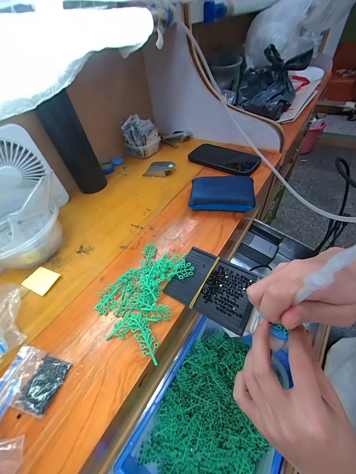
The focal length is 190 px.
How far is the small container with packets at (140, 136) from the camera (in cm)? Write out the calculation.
Edges: (136, 114), (136, 157)
True size ≈ 11.2 cm
Size in the image = 157 − 114 = 43 px
Depth = focal length × true size ÷ size in the image = 190 × 11.2 ÷ 43 = 49.5 cm
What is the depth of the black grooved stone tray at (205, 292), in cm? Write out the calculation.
Edges: (168, 282), (246, 326)
True size ≈ 12.0 cm
Size in the image = √((246 − 168)² + (326 − 282)²) = 90 px
Depth = focal length × true size ÷ size in the image = 190 × 12.0 ÷ 90 = 25.3 cm
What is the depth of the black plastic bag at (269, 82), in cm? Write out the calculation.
Edges: (306, 51), (276, 121)
True size ≈ 22.3 cm
Size in the image = √((306 − 276)² + (121 − 51)²) = 76 px
Depth = focal length × true size ÷ size in the image = 190 × 22.3 ÷ 76 = 55.8 cm
